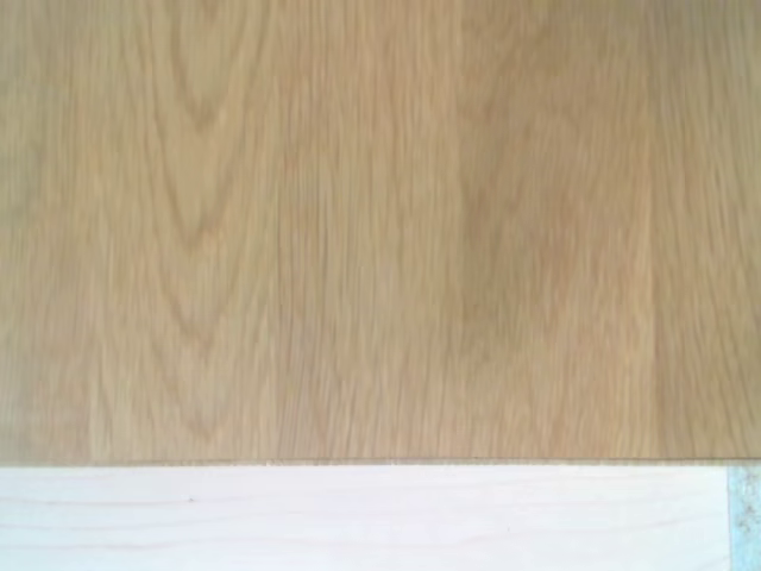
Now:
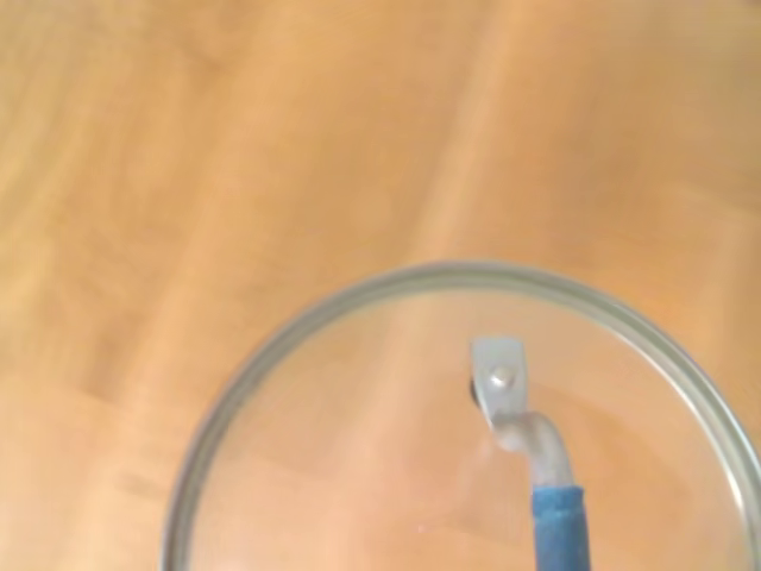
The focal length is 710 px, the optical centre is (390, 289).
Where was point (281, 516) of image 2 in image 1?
out of view
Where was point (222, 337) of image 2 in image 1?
out of view
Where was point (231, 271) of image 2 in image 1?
out of view
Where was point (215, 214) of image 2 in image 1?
out of view
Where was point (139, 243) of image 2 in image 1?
out of view
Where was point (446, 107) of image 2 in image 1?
out of view
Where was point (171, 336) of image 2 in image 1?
out of view
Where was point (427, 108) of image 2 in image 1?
out of view
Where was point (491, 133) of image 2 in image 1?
out of view
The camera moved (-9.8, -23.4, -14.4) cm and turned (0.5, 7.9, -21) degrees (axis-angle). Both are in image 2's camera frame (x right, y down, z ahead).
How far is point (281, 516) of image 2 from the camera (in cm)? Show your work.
In image 1: out of view, so can't triangulate
Estimated depth ~ 31.5 cm
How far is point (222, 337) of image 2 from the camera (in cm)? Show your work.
In image 1: out of view, so can't triangulate
Estimated depth ~ 31.7 cm
